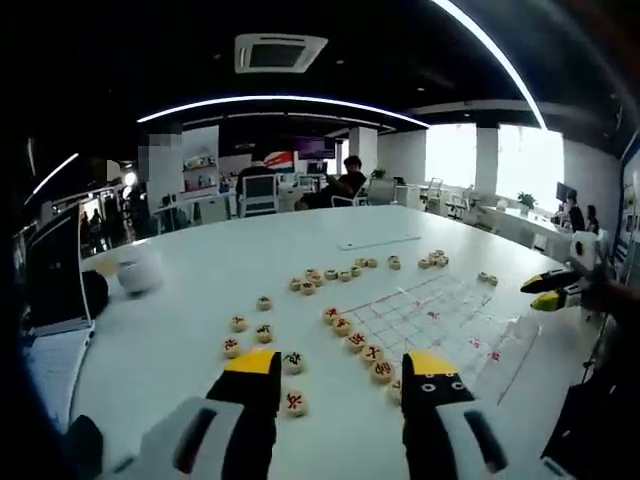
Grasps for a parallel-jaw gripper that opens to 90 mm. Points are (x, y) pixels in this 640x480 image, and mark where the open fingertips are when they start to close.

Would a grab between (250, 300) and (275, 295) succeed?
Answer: No

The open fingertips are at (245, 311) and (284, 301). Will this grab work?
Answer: Yes

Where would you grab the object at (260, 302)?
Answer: [[251, 307], [277, 302]]

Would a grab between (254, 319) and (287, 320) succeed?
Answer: No

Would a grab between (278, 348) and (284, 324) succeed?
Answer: No

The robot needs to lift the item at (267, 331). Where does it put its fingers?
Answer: [[248, 338], [280, 331]]

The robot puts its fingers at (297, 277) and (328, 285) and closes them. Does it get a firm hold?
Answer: Yes

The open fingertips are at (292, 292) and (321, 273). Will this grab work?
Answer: Yes

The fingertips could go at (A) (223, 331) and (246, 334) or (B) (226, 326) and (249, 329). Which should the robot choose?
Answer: B

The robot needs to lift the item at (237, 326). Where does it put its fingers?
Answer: [[224, 329], [253, 321]]

